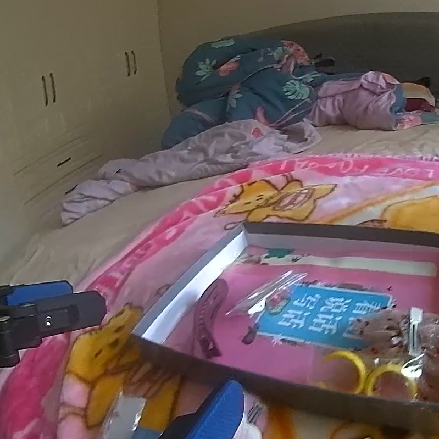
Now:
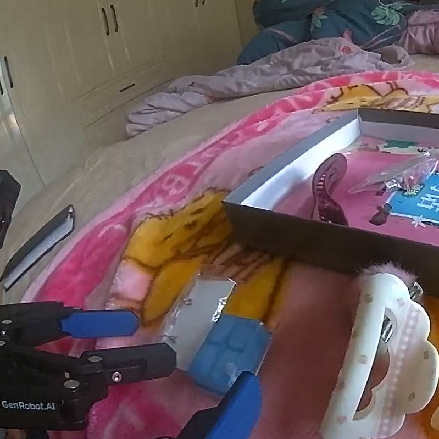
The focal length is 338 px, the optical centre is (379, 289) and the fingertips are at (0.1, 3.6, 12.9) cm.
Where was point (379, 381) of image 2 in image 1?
out of view
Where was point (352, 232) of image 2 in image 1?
[215, 366]
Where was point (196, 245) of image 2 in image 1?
[119, 363]
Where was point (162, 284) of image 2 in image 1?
[97, 396]
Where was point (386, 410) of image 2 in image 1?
out of view
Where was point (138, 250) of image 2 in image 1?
[77, 366]
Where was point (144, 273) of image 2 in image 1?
[83, 386]
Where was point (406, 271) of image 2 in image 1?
[250, 393]
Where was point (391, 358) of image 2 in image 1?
out of view
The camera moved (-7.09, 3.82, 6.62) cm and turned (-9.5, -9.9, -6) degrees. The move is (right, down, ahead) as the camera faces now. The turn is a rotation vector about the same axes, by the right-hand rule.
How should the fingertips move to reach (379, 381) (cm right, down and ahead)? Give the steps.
Same point in image 1: out of view, so can't triangulate
Estimated depth ~ 14.1 cm
Right of the camera = (x - centre x) * depth / focal length = (379 - 379) * 14.1 / 338 = 0.0 cm
Down from the camera = (y - centre y) * depth / focal length = (381 - 289) * 14.1 / 338 = 3.8 cm
Offset = (right, down, depth) - fingertips = (0.0, 3.8, 14.1) - (0.1, 3.6, 12.9) = (-0.1, 0.2, 1.2) cm
Between the fingers? maybe
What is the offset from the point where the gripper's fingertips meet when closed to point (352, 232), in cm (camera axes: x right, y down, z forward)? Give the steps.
Same point in image 1: (215, 366)
Lens distortion: too large to triangulate
Estimated depth ~ 18.8 cm
Right of the camera = (x - centre x) * depth / focal length = (352 - 379) * 18.8 / 338 = -1.5 cm
Down from the camera = (y - centre y) * depth / focal length = (232 - 289) * 18.8 / 338 = -3.2 cm
Offset = (right, down, depth) - fingertips = (-1.5, -3.2, 18.8) - (0.1, 3.6, 12.9) = (-1.6, -6.8, 5.9) cm
Between the fingers? no
